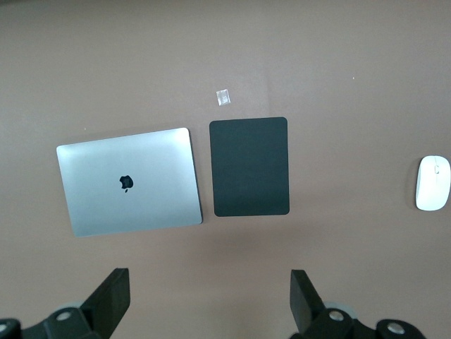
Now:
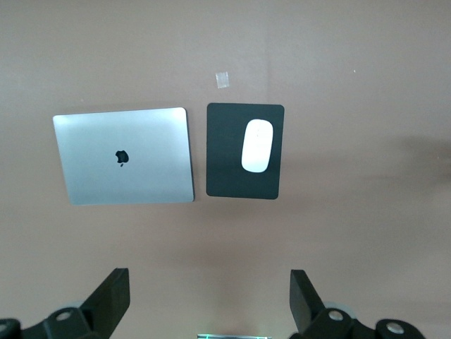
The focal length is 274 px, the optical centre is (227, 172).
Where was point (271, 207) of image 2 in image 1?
[282, 226]
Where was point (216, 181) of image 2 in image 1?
[224, 200]
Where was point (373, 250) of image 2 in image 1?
[397, 262]
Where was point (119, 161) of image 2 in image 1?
[123, 187]
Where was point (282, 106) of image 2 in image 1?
[284, 118]
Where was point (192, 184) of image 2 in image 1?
[199, 205]
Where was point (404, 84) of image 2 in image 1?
[405, 86]
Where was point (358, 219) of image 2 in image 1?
[376, 229]
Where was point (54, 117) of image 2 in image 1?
[58, 148]
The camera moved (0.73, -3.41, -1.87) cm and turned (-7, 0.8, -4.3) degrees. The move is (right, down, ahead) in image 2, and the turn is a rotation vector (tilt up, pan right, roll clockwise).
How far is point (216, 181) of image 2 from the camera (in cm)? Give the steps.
Same point in image 1: (224, 200)
Lens distortion: small
With the camera's turn undone = (224, 200) rotated by (7, -0.8, 4.3) degrees = (219, 166)
Parallax in y = 166 - 181 = -15 px
Pixels from centre = 166 - 172 = -6 px
Depth = (focal length × move down - pixels from centre × move ahead) / parallax = (274 × (-3.41) - (-6) × (-1.87)) / (-15) = (-934.34 - 11.22) / (-15) = -945.56 / (-15) = 63.0 cm
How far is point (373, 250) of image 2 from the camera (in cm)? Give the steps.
Same point in image 1: (397, 262)
Lens distortion: small
With the camera's turn undone = (397, 262) rotated by (7, -0.8, 4.3) degrees = (380, 237)
Parallax in y = 237 - 250 = -13 px
Pixels from centre = 237 - 172 = 65 px
Depth = (focal length × move down - pixels from centre × move ahead) / parallax = (274 × (-3.41) - 65 × (-1.87)) / (-13) = (-934.34 - (-121.55)) / (-13) = -812.79 / (-13) = 62.5 cm
